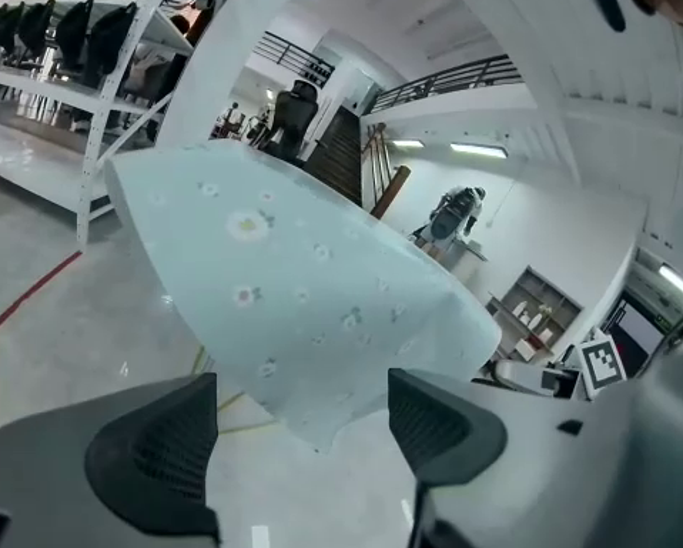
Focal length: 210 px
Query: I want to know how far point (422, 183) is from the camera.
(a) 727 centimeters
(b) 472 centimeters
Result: (b) 472 centimeters
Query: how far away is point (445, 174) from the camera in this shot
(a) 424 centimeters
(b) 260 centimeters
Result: (a) 424 centimeters
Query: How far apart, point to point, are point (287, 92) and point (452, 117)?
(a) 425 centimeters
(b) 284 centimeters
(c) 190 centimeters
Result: (b) 284 centimeters
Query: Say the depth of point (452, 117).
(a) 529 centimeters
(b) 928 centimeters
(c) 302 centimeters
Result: (c) 302 centimeters
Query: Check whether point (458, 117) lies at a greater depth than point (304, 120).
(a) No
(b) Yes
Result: (b) Yes
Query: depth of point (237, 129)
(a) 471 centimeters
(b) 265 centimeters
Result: (a) 471 centimeters
